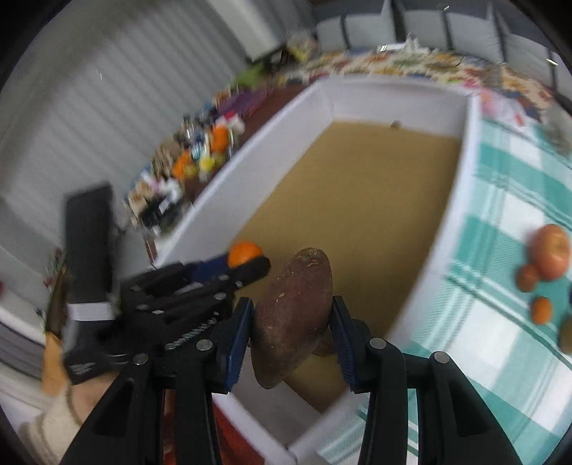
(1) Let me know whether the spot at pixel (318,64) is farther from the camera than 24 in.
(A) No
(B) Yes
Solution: (B) Yes
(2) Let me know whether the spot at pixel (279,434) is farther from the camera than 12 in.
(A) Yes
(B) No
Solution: (B) No
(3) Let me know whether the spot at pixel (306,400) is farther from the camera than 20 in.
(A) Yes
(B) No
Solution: (B) No
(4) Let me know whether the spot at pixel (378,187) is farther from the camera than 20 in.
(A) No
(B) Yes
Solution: (A) No
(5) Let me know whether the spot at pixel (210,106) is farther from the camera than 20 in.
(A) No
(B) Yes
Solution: (B) Yes
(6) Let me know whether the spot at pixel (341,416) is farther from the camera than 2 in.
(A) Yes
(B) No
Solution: (A) Yes
